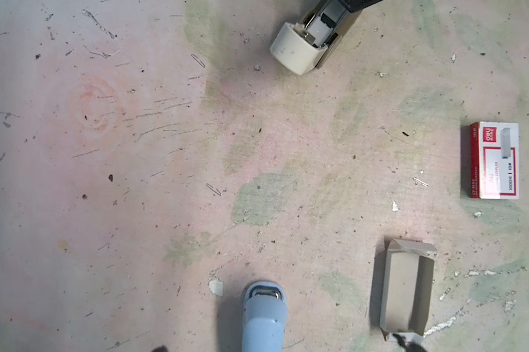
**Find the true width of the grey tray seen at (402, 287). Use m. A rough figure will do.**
0.04 m

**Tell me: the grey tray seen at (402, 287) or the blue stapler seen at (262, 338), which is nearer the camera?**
the blue stapler

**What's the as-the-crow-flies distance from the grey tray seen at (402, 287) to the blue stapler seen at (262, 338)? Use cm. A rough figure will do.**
11 cm

